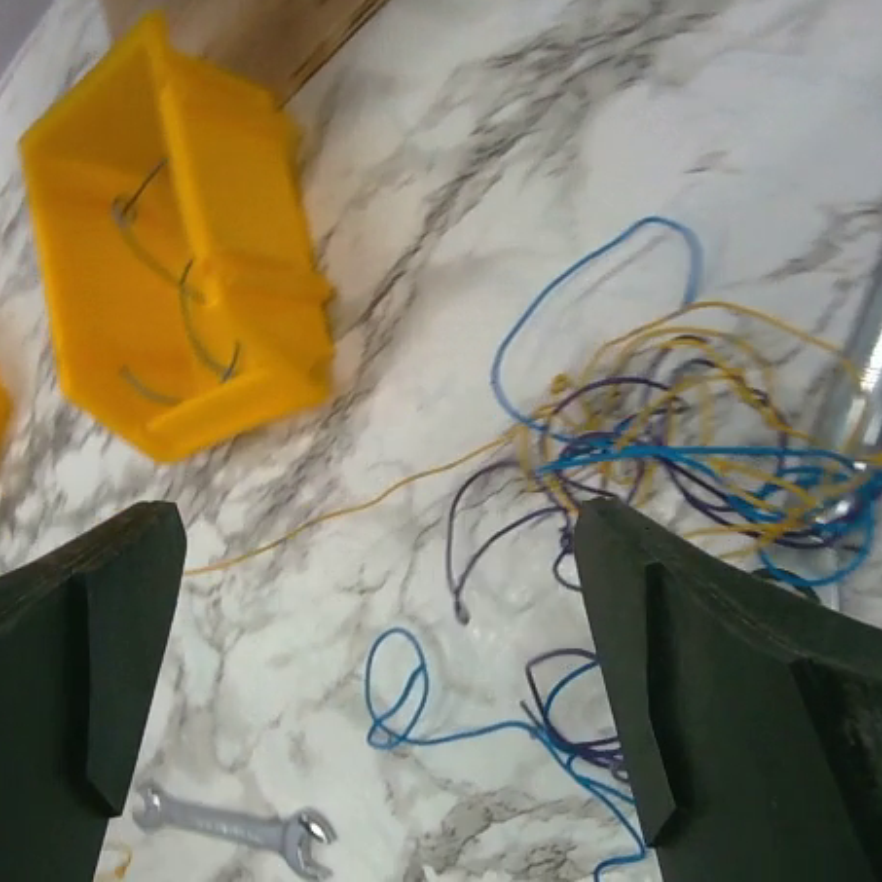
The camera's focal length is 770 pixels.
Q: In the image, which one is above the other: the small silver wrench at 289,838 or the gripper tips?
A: the gripper tips
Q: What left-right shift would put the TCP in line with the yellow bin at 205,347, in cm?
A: left: 10.4
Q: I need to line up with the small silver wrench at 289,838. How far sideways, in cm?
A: left: 5.1
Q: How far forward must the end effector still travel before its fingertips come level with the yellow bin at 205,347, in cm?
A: 22.2
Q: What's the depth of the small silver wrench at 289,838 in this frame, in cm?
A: 36.2
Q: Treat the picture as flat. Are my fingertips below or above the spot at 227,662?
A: above
